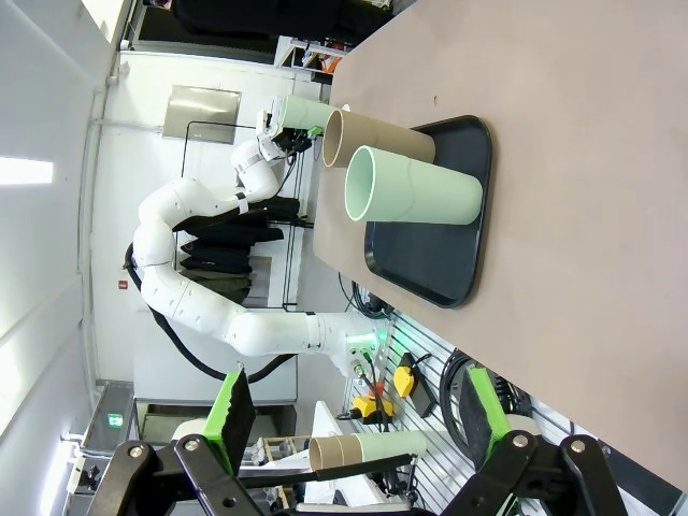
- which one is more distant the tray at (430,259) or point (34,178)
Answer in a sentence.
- That would be point (34,178).
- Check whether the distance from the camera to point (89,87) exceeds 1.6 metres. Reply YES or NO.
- YES
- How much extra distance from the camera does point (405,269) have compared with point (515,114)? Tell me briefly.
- Roughly 0.23 metres farther from the camera.
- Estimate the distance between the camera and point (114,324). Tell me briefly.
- Maybe 3.79 metres.
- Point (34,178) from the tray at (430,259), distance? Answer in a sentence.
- My estimate is 3.00 metres.
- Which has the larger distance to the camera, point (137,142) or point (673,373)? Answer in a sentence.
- Point (137,142) sits farther back.
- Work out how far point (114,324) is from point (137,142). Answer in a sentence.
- It's about 2.01 metres.
